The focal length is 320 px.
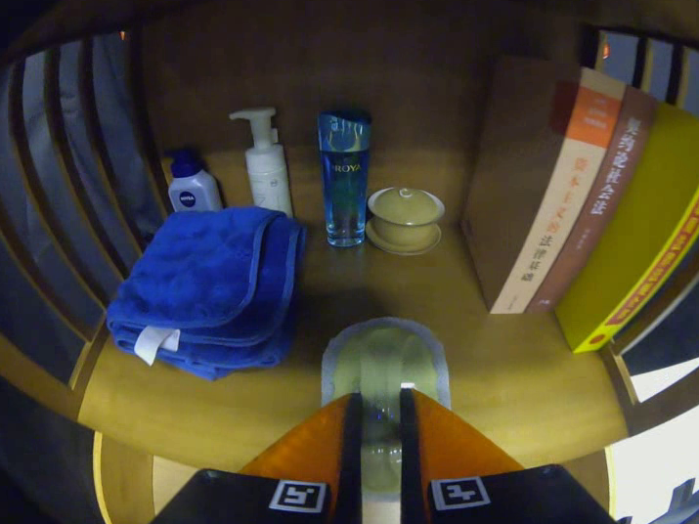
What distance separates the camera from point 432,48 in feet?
0.86

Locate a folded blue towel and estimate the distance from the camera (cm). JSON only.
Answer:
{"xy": [206, 288], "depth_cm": 25.4}

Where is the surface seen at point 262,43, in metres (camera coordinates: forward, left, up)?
(0.264, 0.104, 0.279)

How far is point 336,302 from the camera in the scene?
0.33m

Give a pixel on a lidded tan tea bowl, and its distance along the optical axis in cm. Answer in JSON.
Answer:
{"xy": [406, 218], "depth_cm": 33.5}

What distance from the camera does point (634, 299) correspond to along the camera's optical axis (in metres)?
0.19

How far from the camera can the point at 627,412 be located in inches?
7.31

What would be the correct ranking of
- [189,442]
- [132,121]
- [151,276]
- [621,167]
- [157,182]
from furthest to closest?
[157,182] > [132,121] > [151,276] > [189,442] > [621,167]

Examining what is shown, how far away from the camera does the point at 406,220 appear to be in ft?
1.10

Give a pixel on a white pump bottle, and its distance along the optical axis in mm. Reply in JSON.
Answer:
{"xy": [266, 163], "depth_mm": 342}

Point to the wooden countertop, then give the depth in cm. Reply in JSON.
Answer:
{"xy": [514, 376], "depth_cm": 24.9}

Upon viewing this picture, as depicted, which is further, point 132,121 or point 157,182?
point 157,182

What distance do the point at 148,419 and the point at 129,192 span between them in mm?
303

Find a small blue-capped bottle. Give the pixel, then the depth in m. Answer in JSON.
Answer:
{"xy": [193, 184], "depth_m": 0.358}

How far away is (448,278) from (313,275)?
6.08 inches

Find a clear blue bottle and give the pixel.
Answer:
(343,176)

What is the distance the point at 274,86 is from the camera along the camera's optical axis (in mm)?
307

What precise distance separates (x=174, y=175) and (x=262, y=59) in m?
0.19

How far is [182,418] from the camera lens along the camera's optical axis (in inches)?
8.78

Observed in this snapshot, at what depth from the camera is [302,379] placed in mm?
260

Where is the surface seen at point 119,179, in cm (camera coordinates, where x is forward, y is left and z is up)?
(30.3, 28.2, 11.7)

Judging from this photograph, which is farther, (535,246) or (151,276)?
(151,276)

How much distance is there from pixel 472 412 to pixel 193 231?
1.080 ft
